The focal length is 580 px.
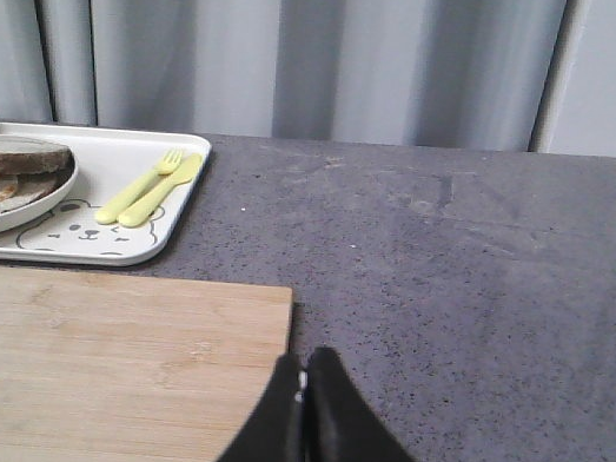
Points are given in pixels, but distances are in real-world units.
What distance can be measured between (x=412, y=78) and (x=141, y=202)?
1.172 feet

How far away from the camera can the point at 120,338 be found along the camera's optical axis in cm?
36.7

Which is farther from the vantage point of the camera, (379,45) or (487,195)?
(379,45)

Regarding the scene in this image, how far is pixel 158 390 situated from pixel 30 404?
0.068 meters

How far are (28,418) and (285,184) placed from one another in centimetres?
35.9

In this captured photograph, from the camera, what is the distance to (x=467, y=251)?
0.512m

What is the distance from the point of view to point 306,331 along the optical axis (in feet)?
1.334

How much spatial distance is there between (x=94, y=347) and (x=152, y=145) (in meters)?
0.357

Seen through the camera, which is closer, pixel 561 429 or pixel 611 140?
pixel 561 429

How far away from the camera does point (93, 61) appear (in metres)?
0.708

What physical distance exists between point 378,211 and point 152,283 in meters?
0.243

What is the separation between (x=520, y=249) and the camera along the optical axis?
0.519m

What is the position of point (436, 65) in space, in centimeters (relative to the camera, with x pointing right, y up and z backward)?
(15.2, 19.6, -69.3)

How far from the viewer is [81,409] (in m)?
0.317

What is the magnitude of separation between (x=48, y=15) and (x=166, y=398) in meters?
0.543

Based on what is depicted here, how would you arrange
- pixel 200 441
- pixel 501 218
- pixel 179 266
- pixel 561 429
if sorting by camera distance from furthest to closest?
pixel 501 218
pixel 179 266
pixel 561 429
pixel 200 441

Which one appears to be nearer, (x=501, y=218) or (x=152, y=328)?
(x=152, y=328)

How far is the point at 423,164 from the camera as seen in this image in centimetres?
67.4

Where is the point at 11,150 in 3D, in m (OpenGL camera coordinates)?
(-0.263, 0.071, -0.515)

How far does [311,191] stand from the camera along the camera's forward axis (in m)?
0.601

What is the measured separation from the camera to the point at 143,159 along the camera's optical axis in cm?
63.5

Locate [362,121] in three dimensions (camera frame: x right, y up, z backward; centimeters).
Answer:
(6.9, 13.8, -73.8)

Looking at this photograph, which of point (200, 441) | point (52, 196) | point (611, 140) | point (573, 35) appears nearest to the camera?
point (200, 441)
